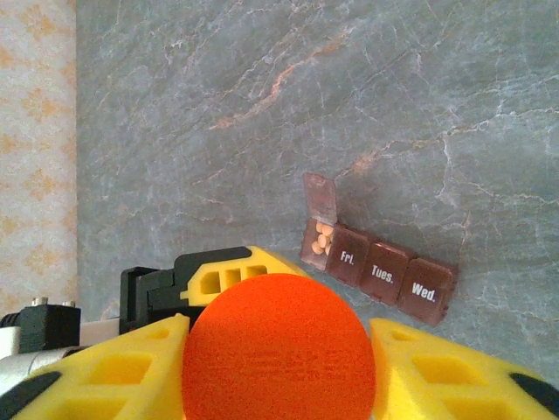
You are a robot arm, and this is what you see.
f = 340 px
Given 17 centimeters, is the spot at pixel (x=304, y=330) nearer the camera than that? Yep.
need distance the spot at pixel (x=337, y=371) to the containers at (x=380, y=271)
No need to be exact. About 17 centimeters.
Is the separation between the containers at (x=380, y=271) and the camera under 10 centimeters? Nope.
Which is the closer of the two, the spot at pixel (x=173, y=150) or the spot at pixel (x=337, y=371)? The spot at pixel (x=337, y=371).
How much distance separates the camera from the spot at pixel (x=399, y=384)? No need to be exact. About 7 centimeters.
